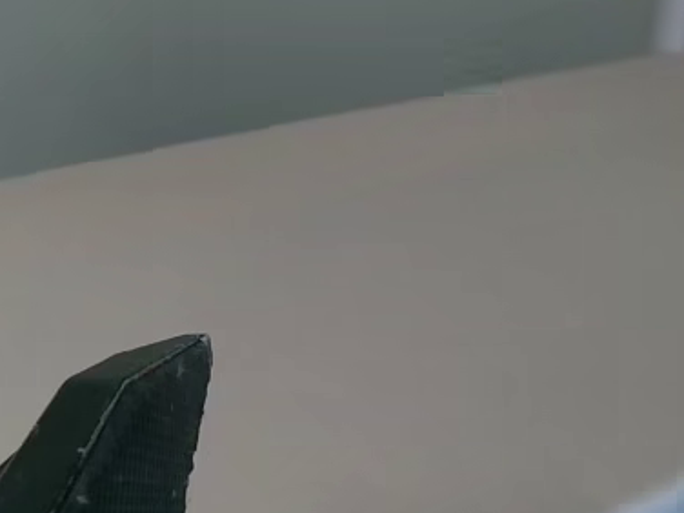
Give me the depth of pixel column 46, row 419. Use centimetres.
7.1 centimetres

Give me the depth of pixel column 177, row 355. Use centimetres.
9.2 centimetres

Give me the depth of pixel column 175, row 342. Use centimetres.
9.8 centimetres

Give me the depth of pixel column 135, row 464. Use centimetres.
7.3 centimetres

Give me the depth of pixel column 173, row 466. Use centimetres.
8.7 centimetres

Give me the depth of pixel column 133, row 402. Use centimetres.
7.5 centimetres

